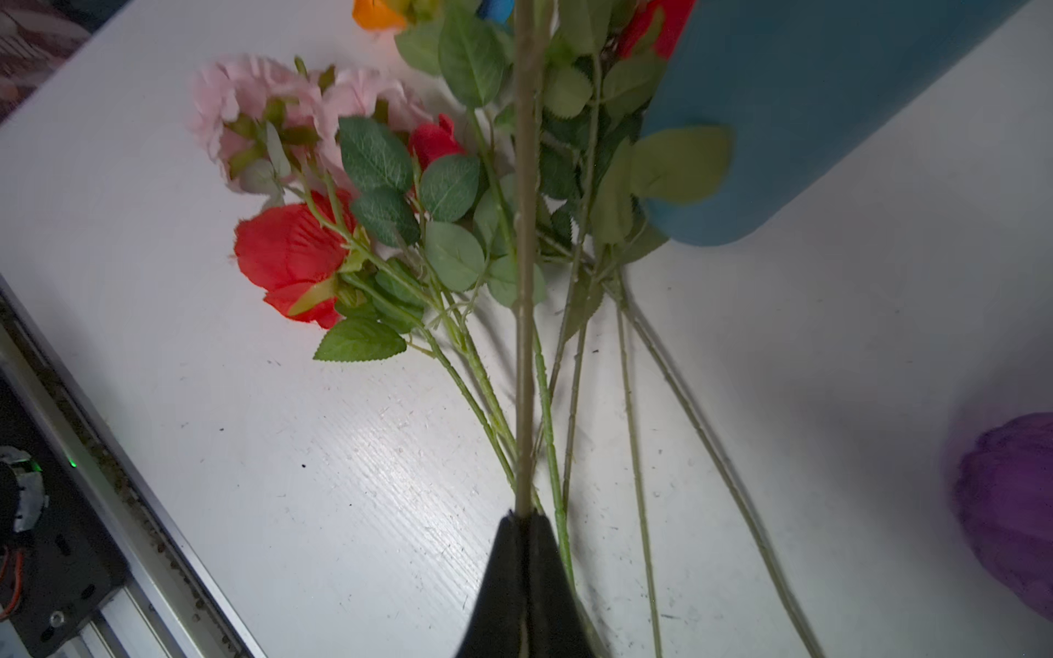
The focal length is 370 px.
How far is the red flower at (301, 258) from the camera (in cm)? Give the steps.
Physical span ≈ 5.4 cm
Endpoints: (263, 298), (329, 229)
Span in pixels = √((329 - 263)² + (298 - 229)²) = 95 px
Depth = focal length · physical span / span in pixels = 370 · 5.4 / 95 = 21.0 cm
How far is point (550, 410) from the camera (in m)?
0.24
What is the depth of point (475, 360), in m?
0.24
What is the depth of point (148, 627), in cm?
24.7
